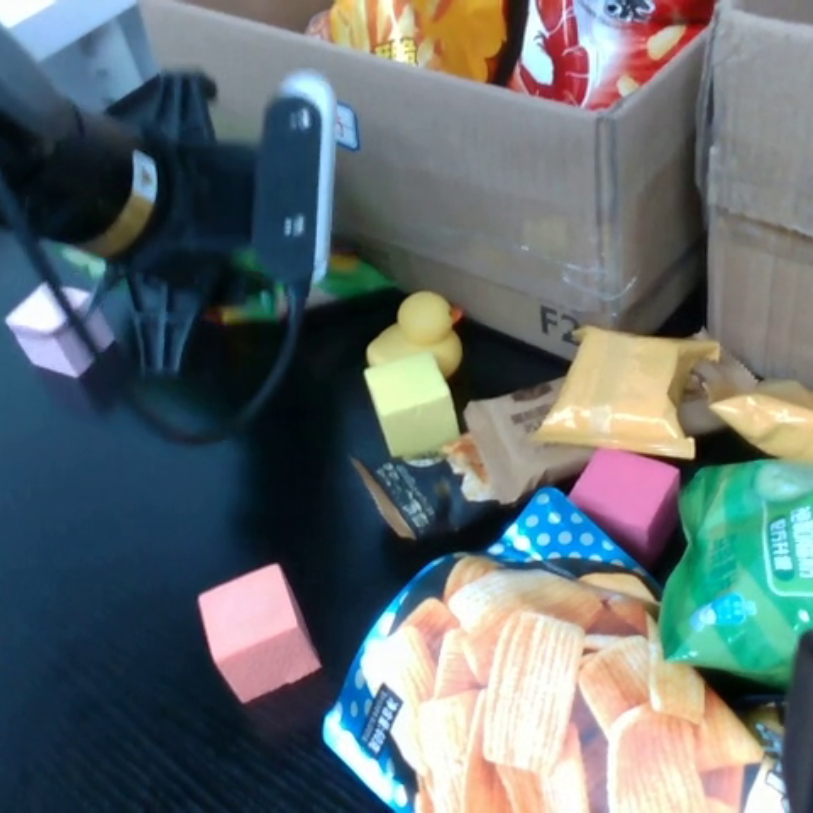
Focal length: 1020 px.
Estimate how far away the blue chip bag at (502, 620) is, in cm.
40.1
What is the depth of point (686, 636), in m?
0.347
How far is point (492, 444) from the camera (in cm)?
48.7
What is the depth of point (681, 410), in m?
0.475
